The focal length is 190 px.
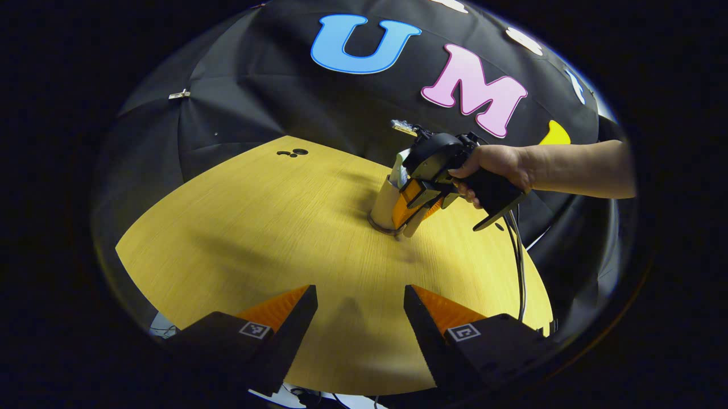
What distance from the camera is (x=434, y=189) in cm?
24.2

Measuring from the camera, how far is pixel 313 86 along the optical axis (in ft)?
1.504

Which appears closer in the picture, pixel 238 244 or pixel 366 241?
pixel 238 244

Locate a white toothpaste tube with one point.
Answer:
(400, 170)

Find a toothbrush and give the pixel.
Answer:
[404,126]

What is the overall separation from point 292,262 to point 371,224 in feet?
0.597

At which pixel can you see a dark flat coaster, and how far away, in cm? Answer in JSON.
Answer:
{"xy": [379, 228], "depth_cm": 35.6}

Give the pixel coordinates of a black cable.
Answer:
(521, 267)

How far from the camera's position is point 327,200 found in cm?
38.6

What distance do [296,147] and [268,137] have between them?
14.7cm

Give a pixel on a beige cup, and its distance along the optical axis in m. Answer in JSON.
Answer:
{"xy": [383, 204], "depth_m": 0.338}

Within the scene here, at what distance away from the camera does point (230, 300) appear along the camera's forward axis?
148mm

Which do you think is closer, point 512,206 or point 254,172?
point 512,206

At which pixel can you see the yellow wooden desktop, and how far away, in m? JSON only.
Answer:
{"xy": [256, 228], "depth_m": 0.257}

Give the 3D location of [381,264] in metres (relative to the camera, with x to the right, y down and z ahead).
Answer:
(0.031, 0.103, 0.286)

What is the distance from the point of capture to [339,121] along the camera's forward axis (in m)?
0.567

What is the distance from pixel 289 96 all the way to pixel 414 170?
57.1 centimetres

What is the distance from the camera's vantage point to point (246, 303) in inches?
6.11

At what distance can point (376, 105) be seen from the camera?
50.5cm

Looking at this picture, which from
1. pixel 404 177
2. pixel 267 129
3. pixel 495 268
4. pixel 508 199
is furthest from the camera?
pixel 267 129

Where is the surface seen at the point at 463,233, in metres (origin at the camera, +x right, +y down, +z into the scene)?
(0.288, 0.077, 0.464)

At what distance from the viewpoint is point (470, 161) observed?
193mm

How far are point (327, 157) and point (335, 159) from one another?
0.098ft
